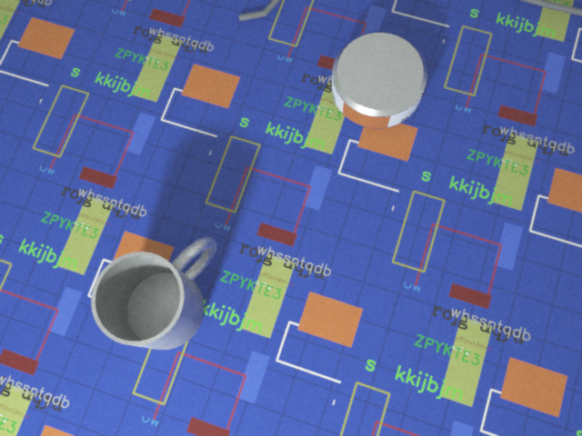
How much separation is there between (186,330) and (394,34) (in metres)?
0.318

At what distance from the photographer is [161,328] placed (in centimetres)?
51.6

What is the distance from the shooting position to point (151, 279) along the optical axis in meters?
0.527

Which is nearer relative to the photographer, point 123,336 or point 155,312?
point 123,336

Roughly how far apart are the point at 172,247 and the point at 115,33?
0.751 ft

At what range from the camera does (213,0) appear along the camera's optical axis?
1.971 ft

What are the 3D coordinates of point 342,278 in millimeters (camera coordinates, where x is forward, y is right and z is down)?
(525, 45, 53)

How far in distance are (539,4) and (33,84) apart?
499 mm

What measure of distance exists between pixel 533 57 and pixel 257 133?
27.3cm

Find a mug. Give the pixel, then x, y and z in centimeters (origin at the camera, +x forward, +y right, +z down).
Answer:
(152, 297), at (52.3, -12.1, 7.0)

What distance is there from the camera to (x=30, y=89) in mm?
584

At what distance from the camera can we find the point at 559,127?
0.552 metres

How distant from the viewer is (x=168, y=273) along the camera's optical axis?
0.528 meters

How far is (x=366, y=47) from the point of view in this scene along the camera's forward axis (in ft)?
1.776

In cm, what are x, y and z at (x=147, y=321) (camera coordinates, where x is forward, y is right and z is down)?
(51.8, -12.4, 8.9)

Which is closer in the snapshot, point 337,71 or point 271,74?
point 337,71

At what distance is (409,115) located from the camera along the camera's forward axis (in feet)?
1.818

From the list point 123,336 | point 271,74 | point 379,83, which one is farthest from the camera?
point 271,74
